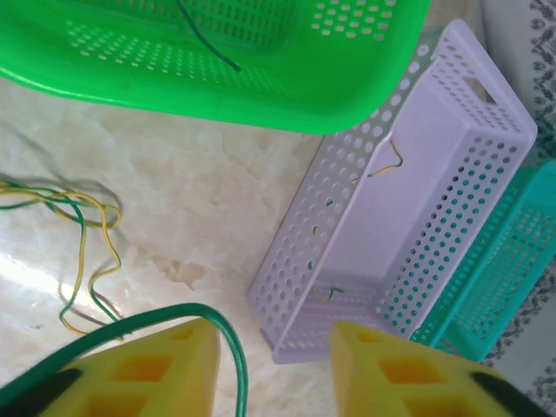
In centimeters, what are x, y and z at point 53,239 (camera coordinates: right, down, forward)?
(-16.6, 2.1, 25.6)

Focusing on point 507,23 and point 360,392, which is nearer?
point 360,392

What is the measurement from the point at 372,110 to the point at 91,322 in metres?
0.293

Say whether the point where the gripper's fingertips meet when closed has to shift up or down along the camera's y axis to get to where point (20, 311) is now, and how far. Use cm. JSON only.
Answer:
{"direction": "down", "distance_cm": 4.4}

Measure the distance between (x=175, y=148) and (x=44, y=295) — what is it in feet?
0.518

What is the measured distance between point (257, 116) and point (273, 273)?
202 millimetres

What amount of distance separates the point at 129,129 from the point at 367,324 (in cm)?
40.3

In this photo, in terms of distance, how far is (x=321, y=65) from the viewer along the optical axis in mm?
257

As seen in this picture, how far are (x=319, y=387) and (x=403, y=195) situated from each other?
0.348 metres

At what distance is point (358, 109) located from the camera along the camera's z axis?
230 millimetres

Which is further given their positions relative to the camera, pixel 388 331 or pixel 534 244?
pixel 534 244

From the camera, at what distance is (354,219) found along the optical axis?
427 millimetres

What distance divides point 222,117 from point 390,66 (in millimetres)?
125

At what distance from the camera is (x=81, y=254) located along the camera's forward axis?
0.270 metres

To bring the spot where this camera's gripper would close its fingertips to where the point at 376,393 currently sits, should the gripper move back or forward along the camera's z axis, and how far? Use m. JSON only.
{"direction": "back", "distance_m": 0.035}

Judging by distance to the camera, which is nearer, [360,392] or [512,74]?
[360,392]

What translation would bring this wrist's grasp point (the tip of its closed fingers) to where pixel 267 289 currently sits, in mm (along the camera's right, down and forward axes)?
(-6, 47, 263)

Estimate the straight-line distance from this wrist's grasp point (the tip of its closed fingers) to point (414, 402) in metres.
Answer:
0.043

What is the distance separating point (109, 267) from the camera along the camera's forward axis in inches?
11.35

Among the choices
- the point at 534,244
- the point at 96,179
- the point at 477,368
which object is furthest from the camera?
the point at 534,244

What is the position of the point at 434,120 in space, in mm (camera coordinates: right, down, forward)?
(204, -114, 427)

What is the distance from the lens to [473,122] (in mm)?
450

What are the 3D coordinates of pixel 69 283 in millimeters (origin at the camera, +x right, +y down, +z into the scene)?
(-165, 59, 277)

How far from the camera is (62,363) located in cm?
6.5

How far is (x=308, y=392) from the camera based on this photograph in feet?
1.825

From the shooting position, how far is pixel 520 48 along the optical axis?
0.426 meters

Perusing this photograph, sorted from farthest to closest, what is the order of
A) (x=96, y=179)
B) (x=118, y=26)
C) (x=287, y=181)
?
(x=287, y=181), (x=96, y=179), (x=118, y=26)
